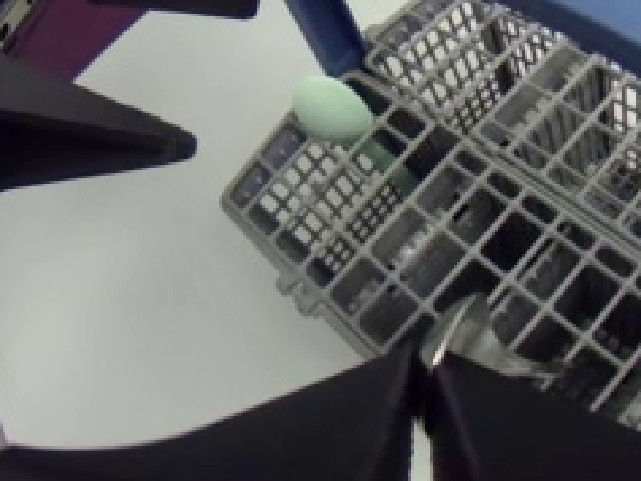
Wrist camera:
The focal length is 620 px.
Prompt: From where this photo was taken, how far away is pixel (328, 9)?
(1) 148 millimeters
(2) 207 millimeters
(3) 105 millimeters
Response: 2

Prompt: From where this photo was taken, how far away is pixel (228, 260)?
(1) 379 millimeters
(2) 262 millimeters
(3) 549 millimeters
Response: 1

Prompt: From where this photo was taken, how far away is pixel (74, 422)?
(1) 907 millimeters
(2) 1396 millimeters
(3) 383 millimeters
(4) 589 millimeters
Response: 3

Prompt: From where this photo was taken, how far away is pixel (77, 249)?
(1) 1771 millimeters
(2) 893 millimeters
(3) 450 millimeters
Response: 3

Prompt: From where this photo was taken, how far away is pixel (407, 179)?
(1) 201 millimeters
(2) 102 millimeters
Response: 1

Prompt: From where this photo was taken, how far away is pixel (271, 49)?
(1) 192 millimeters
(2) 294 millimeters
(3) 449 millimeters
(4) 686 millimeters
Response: 3

